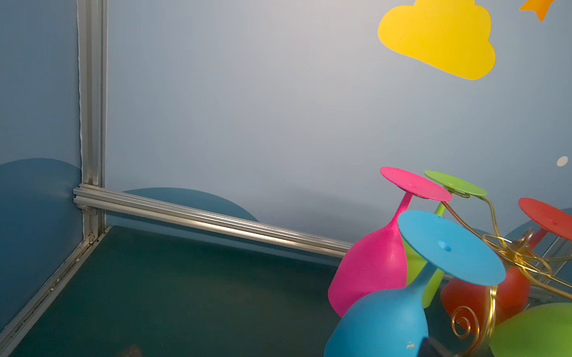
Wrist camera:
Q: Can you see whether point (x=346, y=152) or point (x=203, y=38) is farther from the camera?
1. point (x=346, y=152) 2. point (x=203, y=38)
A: 1
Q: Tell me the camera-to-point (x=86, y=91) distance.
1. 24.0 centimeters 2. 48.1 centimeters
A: 2
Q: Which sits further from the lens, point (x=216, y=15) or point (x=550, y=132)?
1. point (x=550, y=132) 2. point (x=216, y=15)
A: 1
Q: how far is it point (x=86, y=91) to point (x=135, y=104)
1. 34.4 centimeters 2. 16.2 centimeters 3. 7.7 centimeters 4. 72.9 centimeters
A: 3
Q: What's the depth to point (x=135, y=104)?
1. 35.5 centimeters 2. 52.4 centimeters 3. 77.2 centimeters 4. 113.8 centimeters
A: 2
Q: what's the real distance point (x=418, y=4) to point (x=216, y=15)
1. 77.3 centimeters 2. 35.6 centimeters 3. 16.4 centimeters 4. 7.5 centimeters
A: 2
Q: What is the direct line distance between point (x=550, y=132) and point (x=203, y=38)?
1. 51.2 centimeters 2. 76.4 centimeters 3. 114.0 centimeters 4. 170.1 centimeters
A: 2
